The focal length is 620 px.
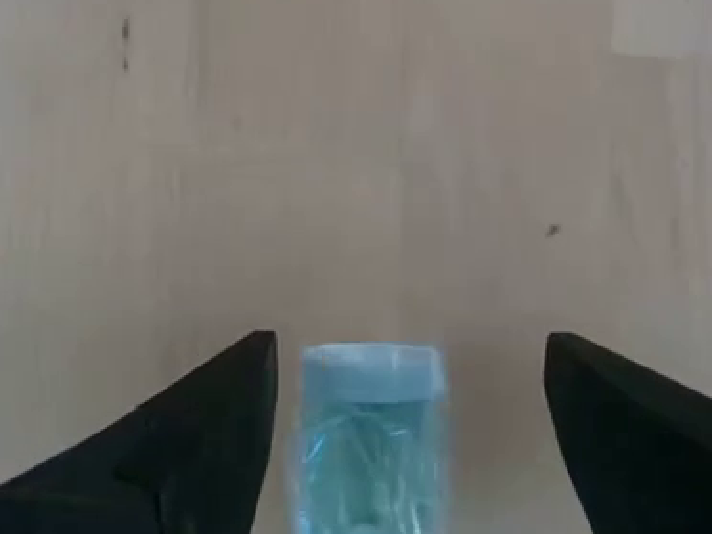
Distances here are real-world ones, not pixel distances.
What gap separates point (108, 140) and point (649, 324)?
0.125 m

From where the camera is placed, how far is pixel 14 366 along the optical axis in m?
0.130

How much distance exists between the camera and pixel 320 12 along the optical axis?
0.139 meters

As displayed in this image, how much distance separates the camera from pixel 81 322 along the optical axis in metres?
0.131

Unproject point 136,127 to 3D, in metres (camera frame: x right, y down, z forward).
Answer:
(-0.047, -0.030, 0.134)

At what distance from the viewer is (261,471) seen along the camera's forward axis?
9.5cm

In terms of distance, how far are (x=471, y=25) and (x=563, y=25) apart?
0.070 feet

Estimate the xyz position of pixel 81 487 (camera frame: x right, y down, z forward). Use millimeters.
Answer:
(-25, 20, 58)

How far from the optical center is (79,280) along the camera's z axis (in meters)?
0.132

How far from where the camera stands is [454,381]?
0.136 m

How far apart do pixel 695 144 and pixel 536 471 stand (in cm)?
8.2

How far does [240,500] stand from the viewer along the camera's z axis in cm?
8.4

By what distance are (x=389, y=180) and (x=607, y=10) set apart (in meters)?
0.065

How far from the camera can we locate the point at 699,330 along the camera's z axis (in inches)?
5.54

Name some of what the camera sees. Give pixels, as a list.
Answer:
- small pale green bottle (368, 467)
